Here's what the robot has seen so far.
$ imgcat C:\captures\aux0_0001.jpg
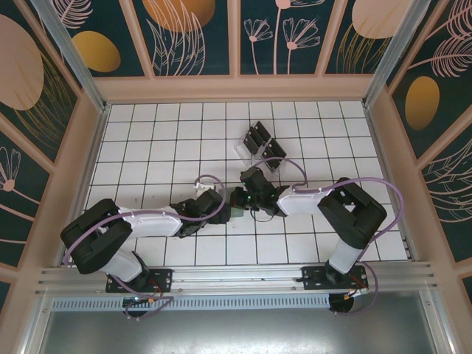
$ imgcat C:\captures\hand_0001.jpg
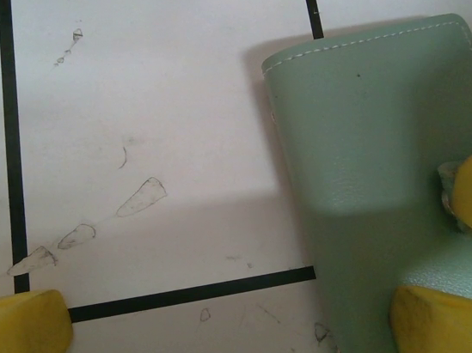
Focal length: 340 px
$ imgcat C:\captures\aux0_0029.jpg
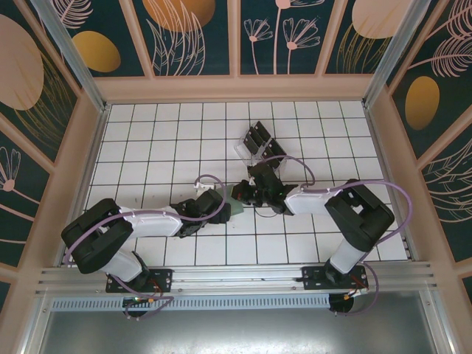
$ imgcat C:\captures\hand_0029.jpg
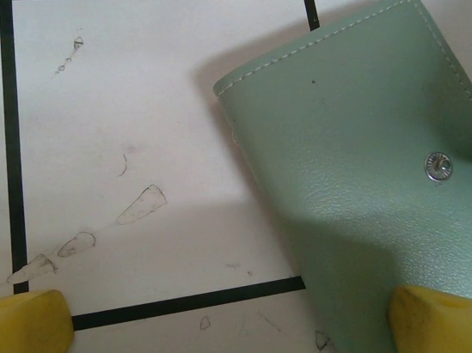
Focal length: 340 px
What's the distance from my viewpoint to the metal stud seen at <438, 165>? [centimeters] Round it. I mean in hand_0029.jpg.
Roughly 10 cm.
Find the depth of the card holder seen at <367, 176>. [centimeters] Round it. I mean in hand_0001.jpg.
Roughly 10 cm.
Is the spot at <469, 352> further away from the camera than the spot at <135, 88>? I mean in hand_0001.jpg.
No.
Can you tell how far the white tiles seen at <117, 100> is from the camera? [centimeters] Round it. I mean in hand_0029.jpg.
Roughly 10 cm.
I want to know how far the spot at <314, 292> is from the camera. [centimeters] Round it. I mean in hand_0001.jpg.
Roughly 10 cm.
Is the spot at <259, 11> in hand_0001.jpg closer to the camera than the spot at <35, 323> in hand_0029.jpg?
No.
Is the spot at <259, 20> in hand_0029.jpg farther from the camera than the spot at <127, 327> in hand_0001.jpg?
Yes.
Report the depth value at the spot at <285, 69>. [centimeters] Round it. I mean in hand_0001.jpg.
Roughly 10 cm.
